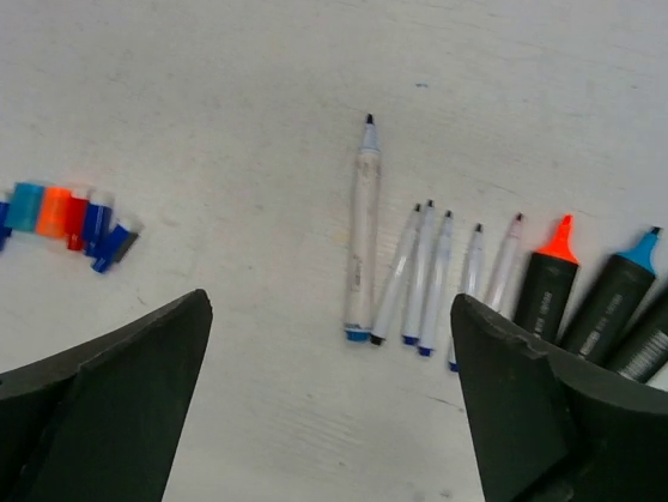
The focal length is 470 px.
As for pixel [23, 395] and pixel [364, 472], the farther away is pixel [364, 472].
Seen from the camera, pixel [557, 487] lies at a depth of 0.076 meters.
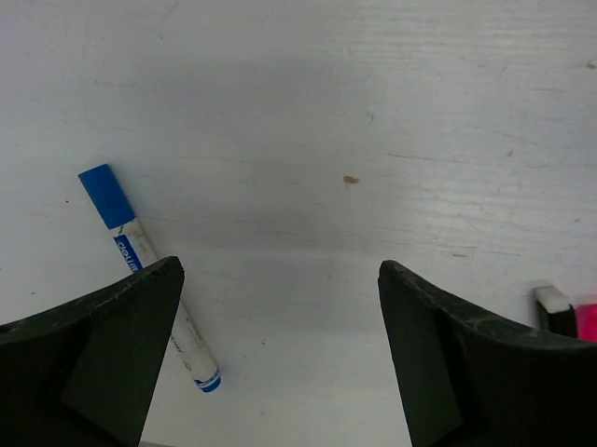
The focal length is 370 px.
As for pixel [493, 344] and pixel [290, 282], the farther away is pixel [290, 282].
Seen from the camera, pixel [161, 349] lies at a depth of 0.131 meters.
